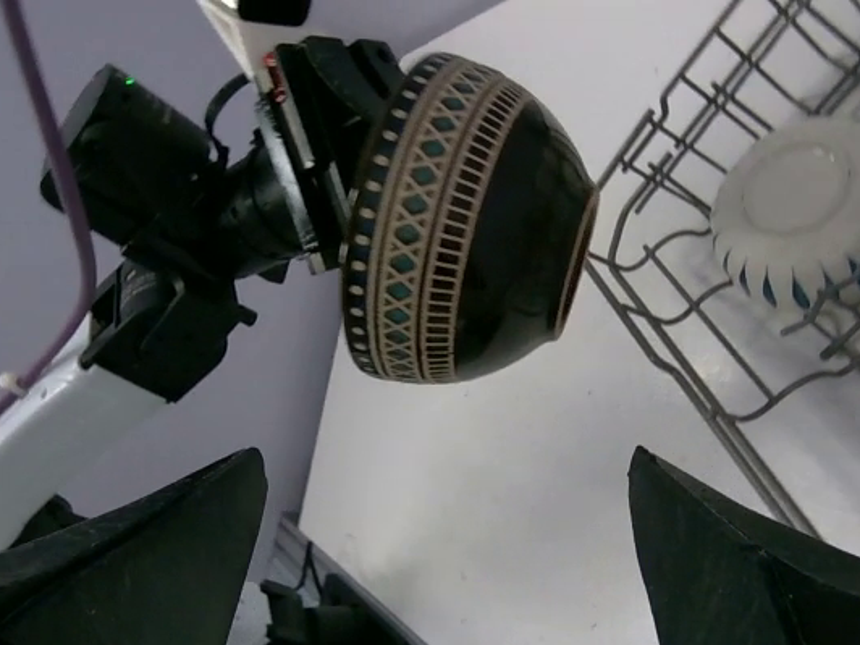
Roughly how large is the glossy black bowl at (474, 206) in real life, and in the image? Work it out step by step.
Physical size ≈ 9.5 cm
Edge pixels: (429, 381), (505, 79)
Apparent size = √((505 - 429)² + (381 - 79)²) = 311 px
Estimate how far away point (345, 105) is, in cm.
26.9
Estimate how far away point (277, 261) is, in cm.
32.7
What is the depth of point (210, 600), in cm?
11.9
